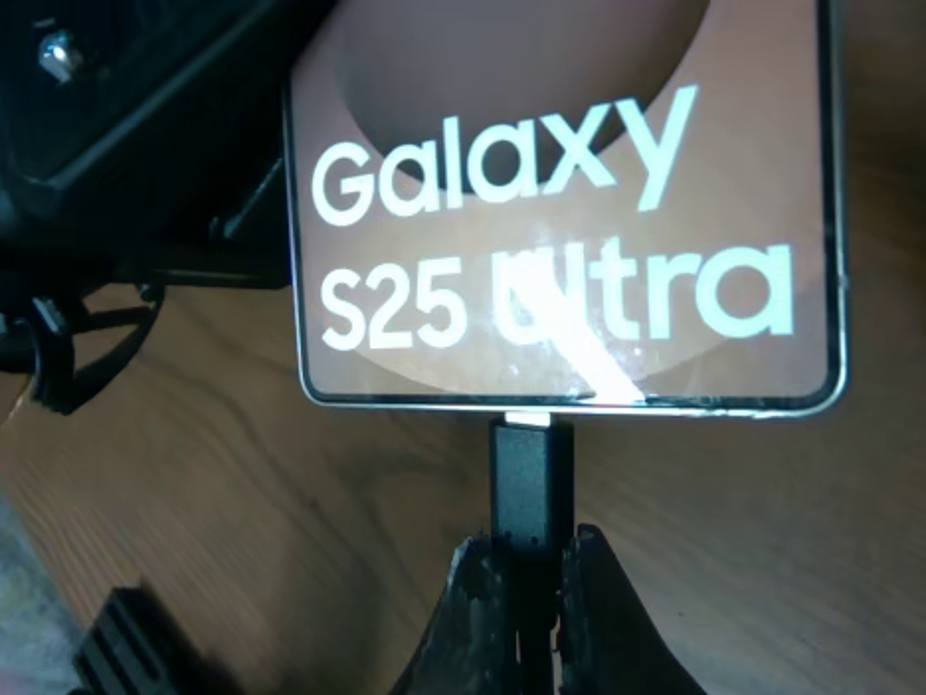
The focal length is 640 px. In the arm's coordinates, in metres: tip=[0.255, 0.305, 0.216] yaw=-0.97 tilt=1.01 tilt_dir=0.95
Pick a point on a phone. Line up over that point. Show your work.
Phone: at (566, 161)
Where the gripper would land: (772, 657)
Error right in the picture ≈ 0.026 m, ignoring height (the point only appears left of the landing spot because of the viewpoint)
Error up in the picture ≈ 0.045 m
Picture right, in the arm's axes = (cos(yaw), sin(yaw)) = (cos(-0.97), sin(-0.97)) = (0.565, -0.825)
Picture up, in the arm's axes = (-sin(yaw), cos(yaw)) = (0.825, 0.565)
Move = error right × picture right + error up × picture up = 0.026 × (0.565, -0.825) + 0.045 × (0.825, 0.565) = (0.052, 0.004) m
Target = tip + move = (0.255, 0.305) + (0.052, 0.004) = (0.307, 0.309) m
Length of the move = √(0.052² + 0.004²) = 0.052 m
Lined up before moving (within 0.02 m)? 0.052 ≥ 0.02, so no
